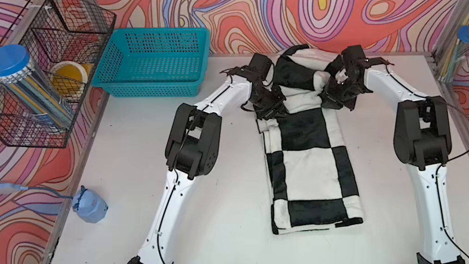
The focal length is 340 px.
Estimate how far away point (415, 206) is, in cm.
70.2
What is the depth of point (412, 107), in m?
0.654
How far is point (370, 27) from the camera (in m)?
1.182
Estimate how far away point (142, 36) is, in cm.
118.1
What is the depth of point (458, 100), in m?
1.154
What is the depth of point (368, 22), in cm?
116.7
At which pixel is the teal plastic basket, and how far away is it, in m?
(143, 62), 1.209 m
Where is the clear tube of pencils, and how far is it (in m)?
(468, 37), 1.054 m
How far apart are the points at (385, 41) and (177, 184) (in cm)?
90.9
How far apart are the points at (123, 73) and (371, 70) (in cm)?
83.1
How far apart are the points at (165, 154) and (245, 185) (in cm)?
30.7
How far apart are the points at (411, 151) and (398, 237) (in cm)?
32.8
